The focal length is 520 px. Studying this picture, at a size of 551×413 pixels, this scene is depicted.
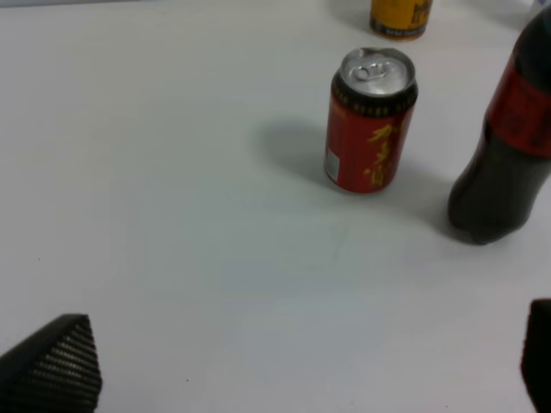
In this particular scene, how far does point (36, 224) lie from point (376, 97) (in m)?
0.295

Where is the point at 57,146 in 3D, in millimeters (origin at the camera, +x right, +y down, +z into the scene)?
(-206, -54, 501)

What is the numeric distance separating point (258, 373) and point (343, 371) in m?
0.058

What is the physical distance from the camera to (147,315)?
1.269ft

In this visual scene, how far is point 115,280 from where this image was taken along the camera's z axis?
40.6cm

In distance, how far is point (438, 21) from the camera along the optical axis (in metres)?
0.620

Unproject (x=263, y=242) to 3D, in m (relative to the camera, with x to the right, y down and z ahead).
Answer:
(-0.009, 0.032, 0.426)

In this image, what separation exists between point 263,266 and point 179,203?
98 mm

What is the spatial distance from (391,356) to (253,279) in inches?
4.53

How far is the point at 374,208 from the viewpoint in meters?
0.445

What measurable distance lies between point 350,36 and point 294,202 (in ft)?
0.839

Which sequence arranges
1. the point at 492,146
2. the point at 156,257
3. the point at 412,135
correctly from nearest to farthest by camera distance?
the point at 492,146 → the point at 156,257 → the point at 412,135

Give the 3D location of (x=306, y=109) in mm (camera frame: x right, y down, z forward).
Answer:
(32, -94, 528)

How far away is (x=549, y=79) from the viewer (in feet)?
0.975

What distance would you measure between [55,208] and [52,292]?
85mm

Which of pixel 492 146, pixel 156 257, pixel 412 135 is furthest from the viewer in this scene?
pixel 412 135

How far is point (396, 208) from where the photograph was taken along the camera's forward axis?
0.445 metres

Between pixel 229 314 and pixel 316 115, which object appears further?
pixel 316 115

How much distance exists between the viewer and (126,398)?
0.349 meters

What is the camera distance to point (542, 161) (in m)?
0.343

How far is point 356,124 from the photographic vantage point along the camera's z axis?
0.392m

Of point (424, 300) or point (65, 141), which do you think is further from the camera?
point (65, 141)
